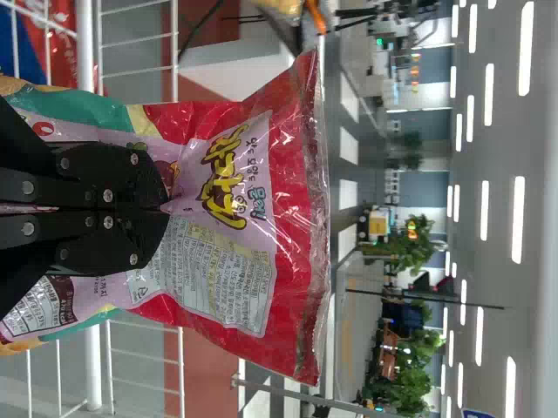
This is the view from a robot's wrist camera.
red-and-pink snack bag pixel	column 302, row 218
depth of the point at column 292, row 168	17 cm
